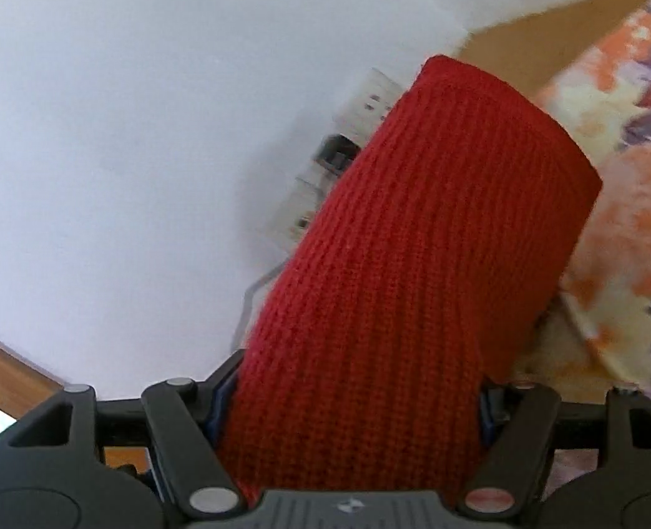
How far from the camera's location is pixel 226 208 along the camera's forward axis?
0.60m

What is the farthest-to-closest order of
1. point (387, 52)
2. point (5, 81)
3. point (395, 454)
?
point (387, 52) → point (5, 81) → point (395, 454)

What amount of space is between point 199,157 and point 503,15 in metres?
0.45

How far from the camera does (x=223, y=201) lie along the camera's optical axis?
1.977ft

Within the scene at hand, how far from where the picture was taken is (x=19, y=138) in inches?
19.73

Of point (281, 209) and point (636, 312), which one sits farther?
point (281, 209)

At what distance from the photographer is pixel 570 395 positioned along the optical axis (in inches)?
8.71

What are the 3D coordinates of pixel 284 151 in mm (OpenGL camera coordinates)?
(-55, 149, -607)

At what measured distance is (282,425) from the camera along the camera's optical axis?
101 mm

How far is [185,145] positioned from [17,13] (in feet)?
1.03

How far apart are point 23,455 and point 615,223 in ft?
0.99

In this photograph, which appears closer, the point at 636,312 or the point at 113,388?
the point at 636,312

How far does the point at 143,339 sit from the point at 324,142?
14.32 inches

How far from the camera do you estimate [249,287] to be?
639 millimetres

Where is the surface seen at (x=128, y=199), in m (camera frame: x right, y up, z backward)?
(-0.257, 0.083, -0.567)

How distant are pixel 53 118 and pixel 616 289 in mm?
623

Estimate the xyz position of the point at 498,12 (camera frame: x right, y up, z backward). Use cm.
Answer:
(23.1, 34.3, -53.8)

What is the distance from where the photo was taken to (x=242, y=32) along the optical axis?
553 millimetres

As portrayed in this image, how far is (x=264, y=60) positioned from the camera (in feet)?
1.87

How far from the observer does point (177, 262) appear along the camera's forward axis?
604mm

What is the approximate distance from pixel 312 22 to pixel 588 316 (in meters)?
0.52

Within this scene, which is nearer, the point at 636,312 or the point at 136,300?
the point at 636,312

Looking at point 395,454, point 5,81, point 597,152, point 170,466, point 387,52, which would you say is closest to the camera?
point 170,466
